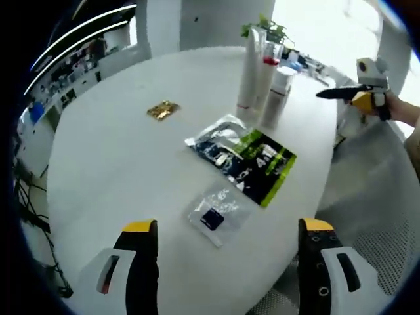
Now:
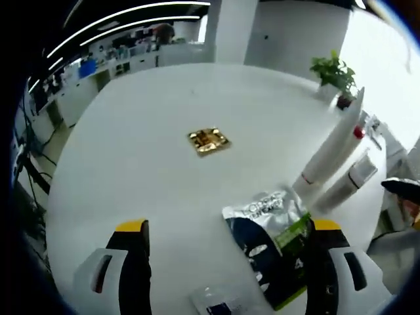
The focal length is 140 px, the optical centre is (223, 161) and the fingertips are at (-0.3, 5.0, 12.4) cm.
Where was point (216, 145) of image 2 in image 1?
[170, 110]
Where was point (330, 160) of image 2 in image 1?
[252, 85]
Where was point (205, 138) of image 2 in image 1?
[160, 109]
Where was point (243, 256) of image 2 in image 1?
[214, 168]
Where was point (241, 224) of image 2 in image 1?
[202, 146]
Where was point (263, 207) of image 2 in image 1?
[215, 132]
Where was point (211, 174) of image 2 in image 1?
[171, 127]
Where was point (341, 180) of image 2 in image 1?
[269, 97]
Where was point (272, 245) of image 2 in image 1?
[231, 153]
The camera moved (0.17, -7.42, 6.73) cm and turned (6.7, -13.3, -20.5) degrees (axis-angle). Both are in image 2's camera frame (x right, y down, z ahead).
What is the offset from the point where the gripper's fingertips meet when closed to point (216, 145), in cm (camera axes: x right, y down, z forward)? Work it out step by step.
Match in image 1: (170, 110)
Lens distortion: too large to triangulate
Estimated depth: about 24.3 cm
Right of the camera: about -1.1 cm
Down from the camera: about -2.9 cm
From the fingertips = (right, down, depth) - fingertips = (-1.1, -2.9, 24.3) - (-0.3, 5.0, 12.4) = (-0.8, -7.9, 11.9) cm
Between the fingers? no
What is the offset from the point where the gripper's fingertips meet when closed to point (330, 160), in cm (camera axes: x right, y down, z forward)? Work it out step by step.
Match in image 1: (252, 85)
Lens distortion: too large to triangulate
Estimated depth: about 13.4 cm
Right of the camera: about 13.2 cm
Down from the camera: about -0.2 cm
From the fingertips = (right, down, depth) - fingertips = (13.2, -0.2, 13.4) - (-0.3, 5.0, 12.4) = (13.5, -5.2, 1.0) cm
Between the fingers? no
